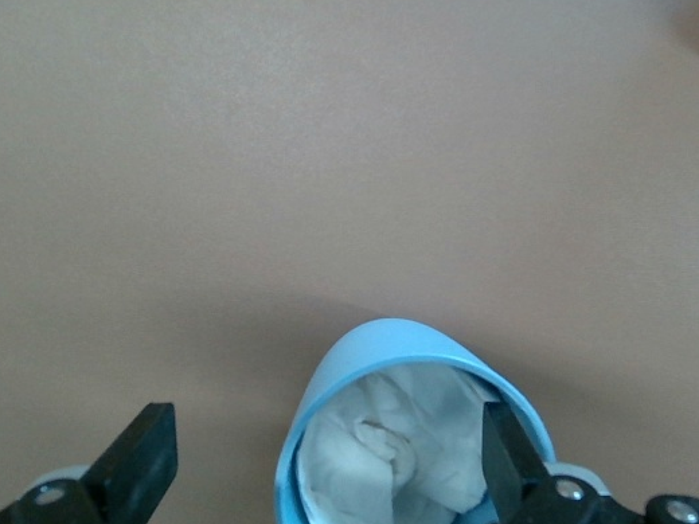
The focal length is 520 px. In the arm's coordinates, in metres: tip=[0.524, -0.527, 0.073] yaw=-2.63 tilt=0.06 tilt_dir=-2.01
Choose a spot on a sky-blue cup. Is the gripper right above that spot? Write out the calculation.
Sky-blue cup: at (393, 359)
Spot straight below the gripper: (331, 377)
Error right in the image ≈ 0.021 m
Error up in the image ≈ 0.015 m
Image right, in the arm's axes = (cos(yaw), sin(yaw)) = (cos(-2.63), sin(-2.63)) = (-0.872, -0.490)
Image up, in the arm's axes = (-sin(yaw), cos(yaw)) = (0.490, -0.872)
Move = error right × image right + error up × image up = 0.021 × (-0.872, -0.490) + 0.015 × (0.490, -0.872) = (-0.011, -0.023) m
Target = tip + move = (0.524, -0.527) + (-0.011, -0.023) = (0.513, -0.550) m
Distance to move = √((-0.011)² + (-0.023)²) = 0.025 m
Lined up (within 0.02 m)? 0.025 ≥ 0.02, so no
